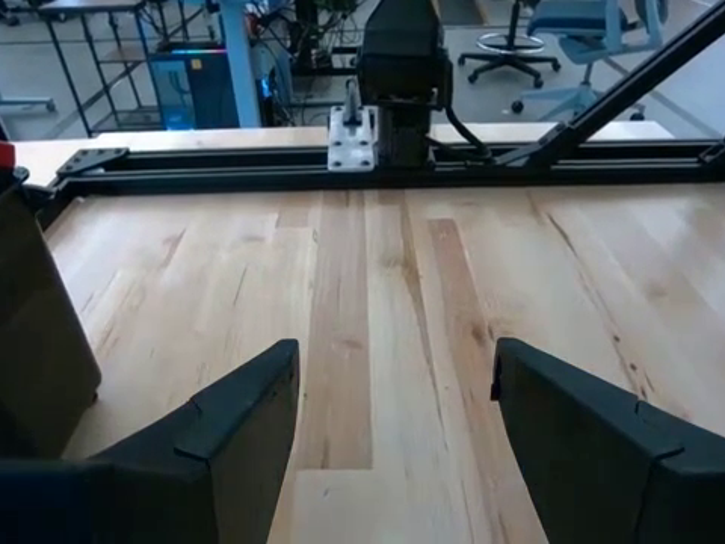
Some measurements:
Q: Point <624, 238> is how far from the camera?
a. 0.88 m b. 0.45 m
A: b
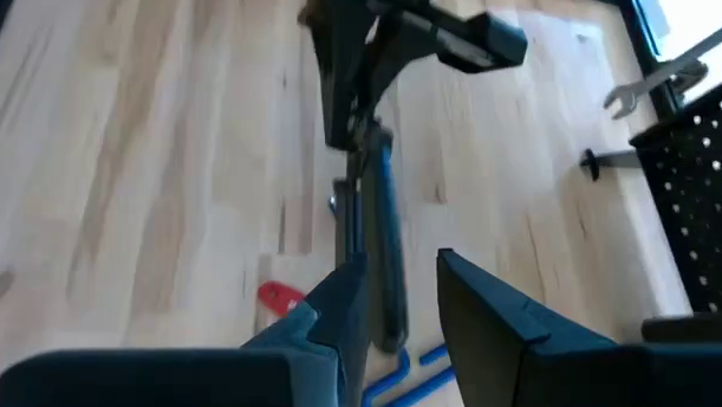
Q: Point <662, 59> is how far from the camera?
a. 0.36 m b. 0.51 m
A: b
